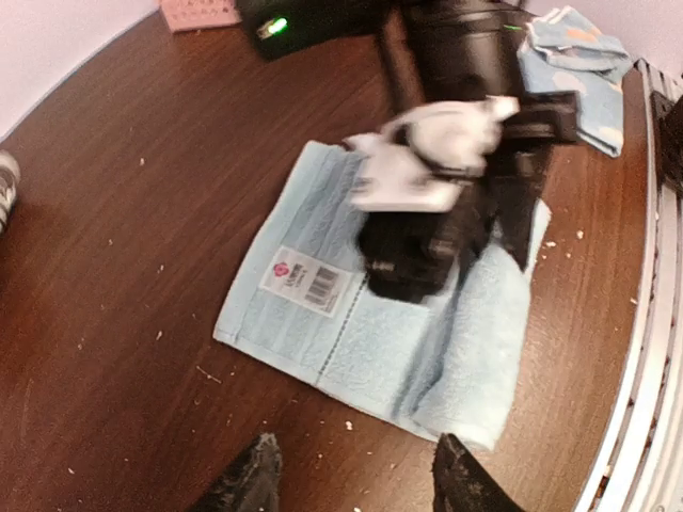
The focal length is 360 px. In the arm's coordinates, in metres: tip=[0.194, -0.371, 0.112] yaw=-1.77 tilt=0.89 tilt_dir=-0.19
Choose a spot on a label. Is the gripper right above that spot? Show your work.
Label: at (297, 277)
Spot straight below the gripper: (355, 443)
Error right in the image ≈ -0.036 m
Error up in the image ≈ 0.098 m
Image right, in the arm's axes = (cos(yaw), sin(yaw)) = (cos(-1.77), sin(-1.77)) = (-0.198, -0.980)
Image up, in the arm's axes = (-sin(yaw), cos(yaw)) = (0.980, -0.198)
Move = error right × image right + error up × image up = -0.036 × (-0.198, -0.980) + 0.098 × (0.980, -0.198) = (0.103, 0.016) m
Goal = tip + move = (0.194, -0.371) + (0.103, 0.016) = (0.297, -0.355) m
Distance to move = √(0.103² + 0.016²) = 0.104 m
Lined up (within 0.02 m)? 0.104 ≥ 0.02, so no
